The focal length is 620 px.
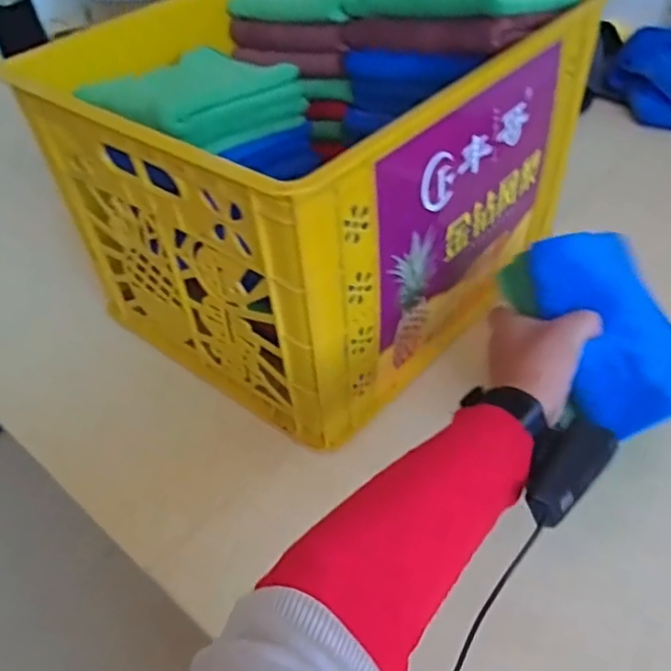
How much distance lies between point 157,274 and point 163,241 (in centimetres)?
7.6

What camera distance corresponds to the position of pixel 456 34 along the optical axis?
2.016 feet

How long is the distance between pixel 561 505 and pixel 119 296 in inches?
22.59

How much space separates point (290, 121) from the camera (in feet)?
2.234

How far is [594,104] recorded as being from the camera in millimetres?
1201

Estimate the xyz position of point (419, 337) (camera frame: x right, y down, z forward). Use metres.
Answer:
(0.089, 0.004, 0.657)

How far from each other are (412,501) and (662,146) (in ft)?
3.170

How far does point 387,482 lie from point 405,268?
0.837 ft

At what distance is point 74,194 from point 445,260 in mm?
393

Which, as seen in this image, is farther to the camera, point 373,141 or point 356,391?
point 356,391

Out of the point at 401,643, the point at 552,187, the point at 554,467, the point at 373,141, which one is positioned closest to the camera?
the point at 401,643

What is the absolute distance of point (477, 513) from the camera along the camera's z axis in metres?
0.356

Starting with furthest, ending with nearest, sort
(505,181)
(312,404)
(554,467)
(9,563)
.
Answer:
1. (9,563)
2. (505,181)
3. (312,404)
4. (554,467)

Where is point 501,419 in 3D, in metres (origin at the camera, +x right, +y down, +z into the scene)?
(0.103, 0.053, 0.380)

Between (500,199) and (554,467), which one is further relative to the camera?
(500,199)

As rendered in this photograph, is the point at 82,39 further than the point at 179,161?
Yes

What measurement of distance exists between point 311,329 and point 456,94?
21.5 cm

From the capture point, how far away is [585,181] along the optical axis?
941 millimetres

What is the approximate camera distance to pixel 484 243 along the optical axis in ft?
2.163

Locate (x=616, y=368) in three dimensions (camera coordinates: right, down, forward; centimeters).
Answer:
(21.7, 2.6, 47.6)

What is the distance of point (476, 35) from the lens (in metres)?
0.600

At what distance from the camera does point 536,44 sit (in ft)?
1.911

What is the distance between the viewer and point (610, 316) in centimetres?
51.1
